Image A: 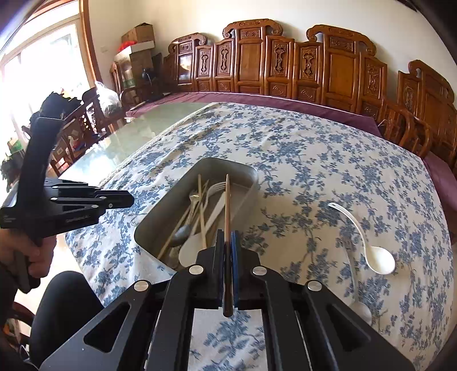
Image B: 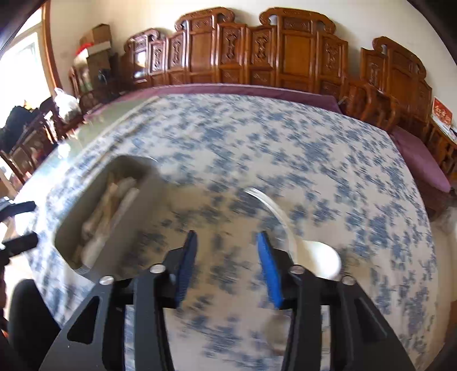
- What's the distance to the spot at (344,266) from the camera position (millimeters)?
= 180
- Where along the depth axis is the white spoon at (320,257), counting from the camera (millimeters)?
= 181
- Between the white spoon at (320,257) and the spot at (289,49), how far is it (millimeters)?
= 1247
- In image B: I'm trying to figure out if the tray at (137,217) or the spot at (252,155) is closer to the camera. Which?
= tray at (137,217)
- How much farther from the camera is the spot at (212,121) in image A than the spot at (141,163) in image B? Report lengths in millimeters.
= 321
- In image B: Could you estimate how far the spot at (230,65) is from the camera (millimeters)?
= 1032
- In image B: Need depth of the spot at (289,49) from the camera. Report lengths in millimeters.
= 822
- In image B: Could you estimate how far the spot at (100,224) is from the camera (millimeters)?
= 241
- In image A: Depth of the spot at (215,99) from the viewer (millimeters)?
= 1191
